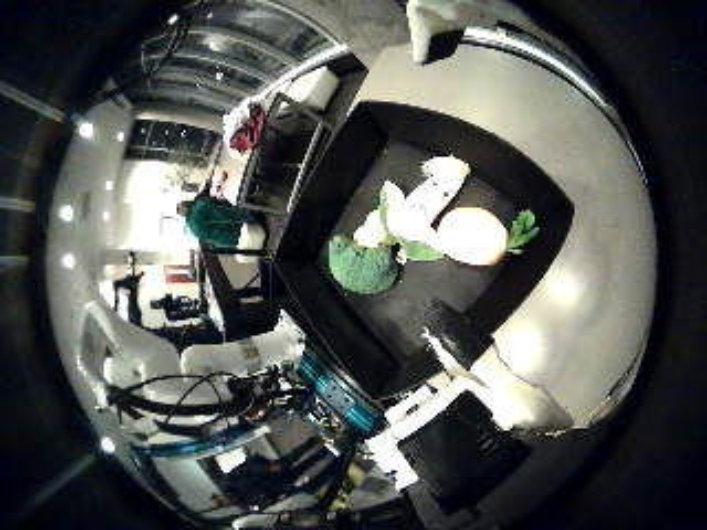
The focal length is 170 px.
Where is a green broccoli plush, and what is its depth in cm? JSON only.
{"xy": [367, 270], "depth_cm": 28.8}
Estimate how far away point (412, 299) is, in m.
0.32
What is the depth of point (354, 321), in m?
0.38
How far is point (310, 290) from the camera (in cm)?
37.8
